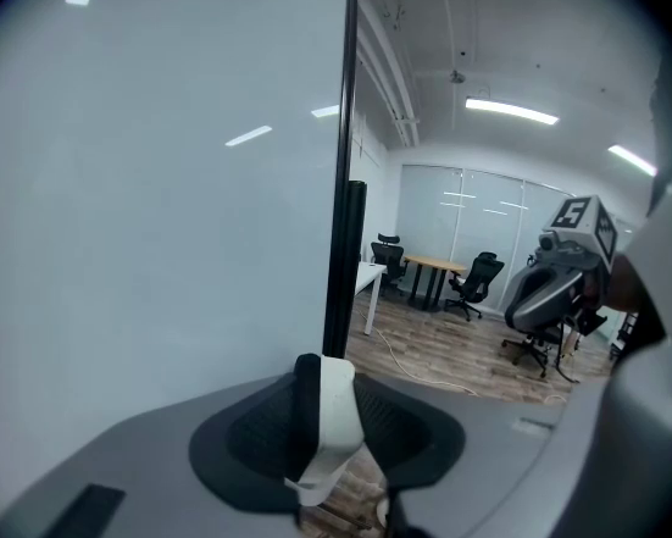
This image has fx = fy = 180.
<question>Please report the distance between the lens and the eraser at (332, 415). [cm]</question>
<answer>Roughly 8 cm.</answer>
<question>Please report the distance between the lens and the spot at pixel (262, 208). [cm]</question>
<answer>Roughly 8 cm.</answer>
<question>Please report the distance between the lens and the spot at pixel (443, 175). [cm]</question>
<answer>Roughly 292 cm.</answer>
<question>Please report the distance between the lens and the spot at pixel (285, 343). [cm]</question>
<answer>Roughly 12 cm.</answer>
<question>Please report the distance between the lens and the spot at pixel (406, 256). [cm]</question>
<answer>Roughly 294 cm.</answer>
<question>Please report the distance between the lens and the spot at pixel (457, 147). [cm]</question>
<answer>Roughly 271 cm.</answer>
